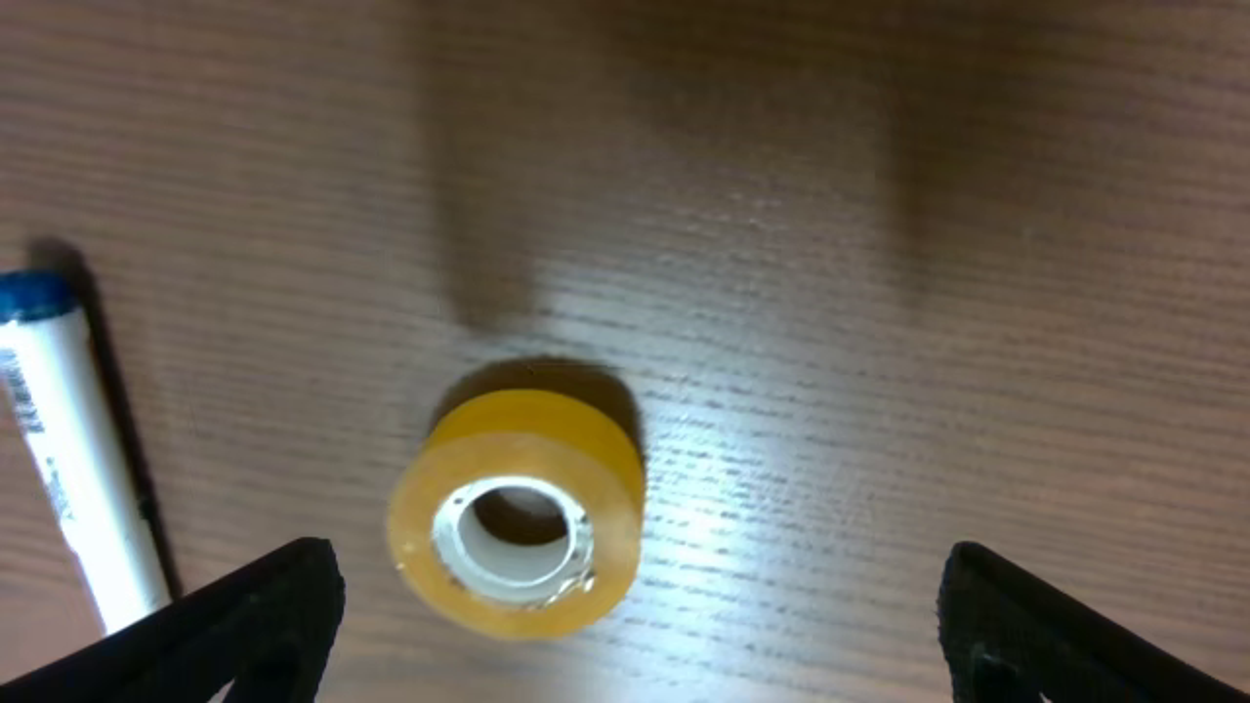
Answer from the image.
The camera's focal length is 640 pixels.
Prompt: How much is the width of the tape roll at [522, 440]? No need to be exact. Say it as you would aloud.
Response: Five centimetres.

